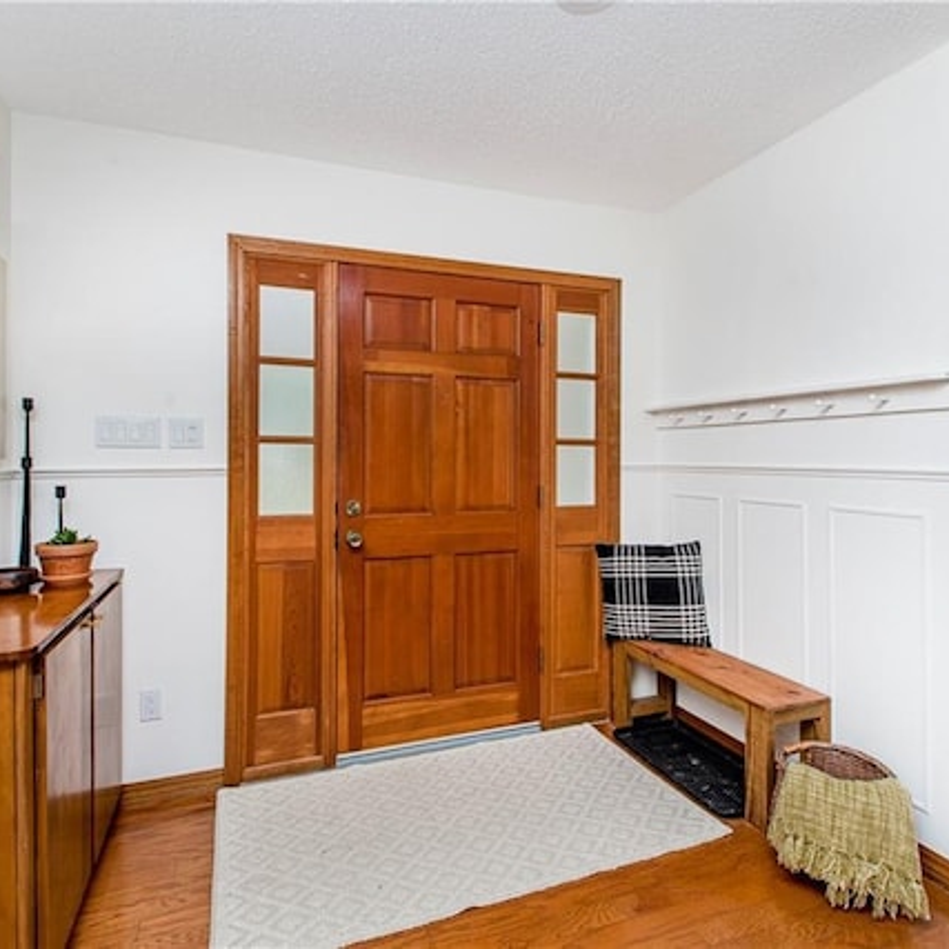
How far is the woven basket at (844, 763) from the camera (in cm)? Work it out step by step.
Edge pixels: (779, 753), (895, 776)
Actual span ≈ 37.4 cm
Apparent span = √((895 − 779)² + (776 − 753)²) = 118 px
Focal length ≈ 640 px
Depth = focal length × actual span / apparent span = 640 × 37.4 / 118 = 202.8 cm
